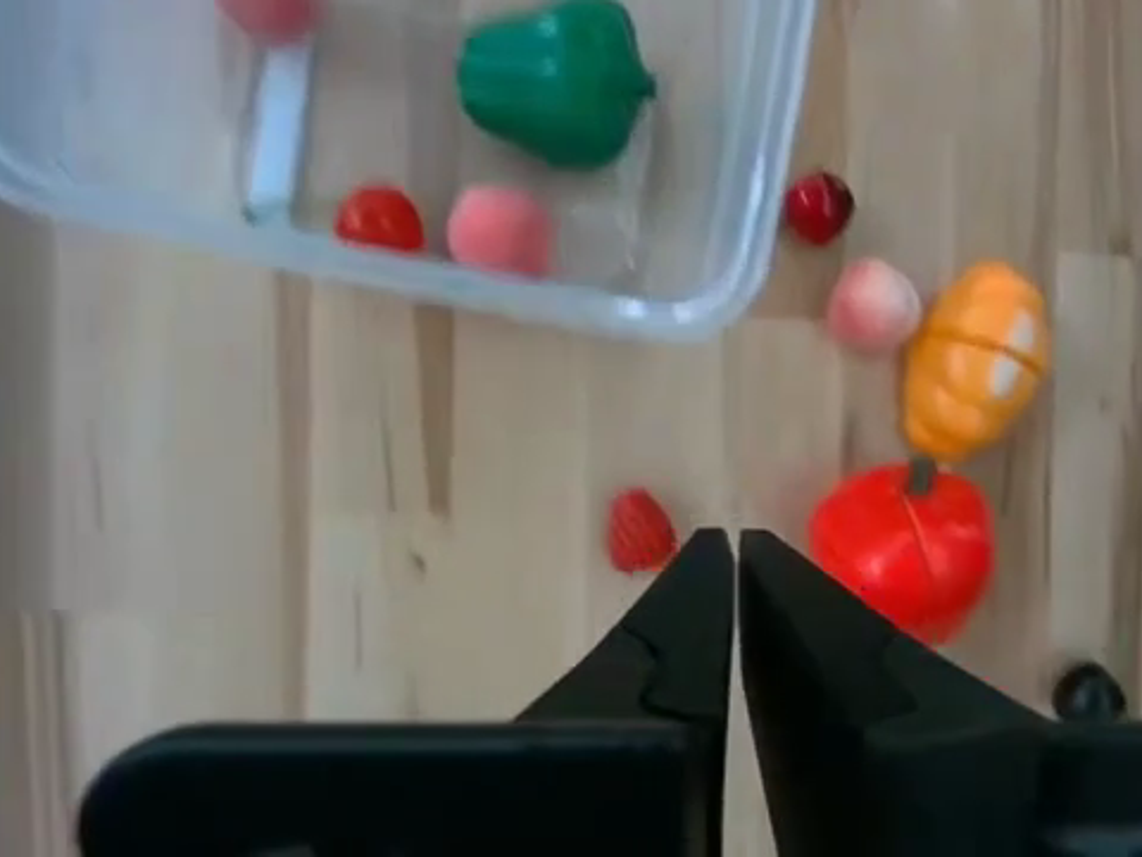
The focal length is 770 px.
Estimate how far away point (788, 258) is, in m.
0.27
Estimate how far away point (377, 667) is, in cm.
24.7
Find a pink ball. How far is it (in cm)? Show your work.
Position in the image: (498, 217)
Opposite edges: (451, 221), (552, 237)
Size in pixels = √((552 - 451)² + (237 - 221)²) = 102 px
Physical size ≈ 3.0 cm
Distance from the camera = focal length · physical size / size in pixels = 770 · 3.0 / 102 = 22.6 cm
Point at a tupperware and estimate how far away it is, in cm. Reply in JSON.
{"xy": [143, 127], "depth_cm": 23.0}
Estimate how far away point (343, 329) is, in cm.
24.3
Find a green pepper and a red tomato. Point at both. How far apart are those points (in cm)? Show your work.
Green pepper: at (557, 84), depth ≈ 21.5 cm
Red tomato: at (900, 543), depth ≈ 23.2 cm
Offset in the image plane ≈ 16.5 cm
Depth offset = 23.2 - 21.5 = 1.7 cm
Straight-line distance = √(offset in the image plane² + depth offset²) = √(16.5² + 1.7²) = 16.6 cm
